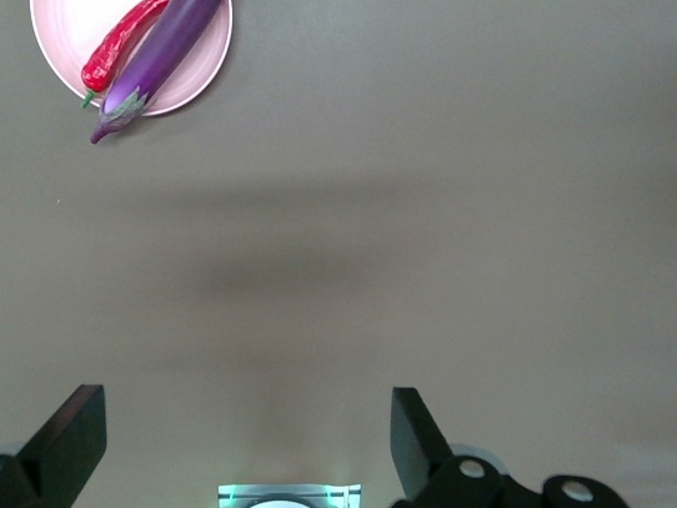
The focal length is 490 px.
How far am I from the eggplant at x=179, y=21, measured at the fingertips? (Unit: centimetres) 38.0 cm
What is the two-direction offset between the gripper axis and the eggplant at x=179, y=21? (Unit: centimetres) left: 8.5 cm, up: 21.4 cm
